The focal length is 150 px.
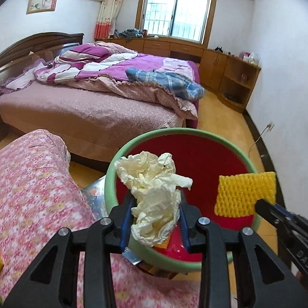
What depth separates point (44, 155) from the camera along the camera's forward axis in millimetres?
221

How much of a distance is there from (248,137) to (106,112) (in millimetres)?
1537

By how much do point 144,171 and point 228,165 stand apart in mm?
211

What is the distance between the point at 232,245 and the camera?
6.0cm

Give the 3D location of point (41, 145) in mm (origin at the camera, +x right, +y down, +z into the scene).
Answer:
(-238, -19, 239)

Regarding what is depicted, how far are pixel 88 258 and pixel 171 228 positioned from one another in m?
0.06

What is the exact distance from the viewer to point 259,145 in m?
1.24

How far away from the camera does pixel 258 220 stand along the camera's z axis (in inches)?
6.13

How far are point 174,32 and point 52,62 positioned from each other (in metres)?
2.52

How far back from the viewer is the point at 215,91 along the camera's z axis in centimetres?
228.8

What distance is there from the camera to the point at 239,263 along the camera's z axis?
0.05m

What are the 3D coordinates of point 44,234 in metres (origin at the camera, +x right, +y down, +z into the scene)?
(-0.141, 0.102, 0.125)

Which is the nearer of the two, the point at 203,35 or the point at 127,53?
the point at 127,53

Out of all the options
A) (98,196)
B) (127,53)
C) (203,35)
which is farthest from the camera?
(203,35)

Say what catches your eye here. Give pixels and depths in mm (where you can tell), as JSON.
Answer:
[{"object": "bed", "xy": [89, 110], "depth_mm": 580}, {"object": "yellow foam net", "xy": [245, 194]}, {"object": "pink flowered cover", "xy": [30, 189]}]

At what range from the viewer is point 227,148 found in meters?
0.25

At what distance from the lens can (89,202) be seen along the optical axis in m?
0.39

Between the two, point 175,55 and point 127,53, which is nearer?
point 127,53
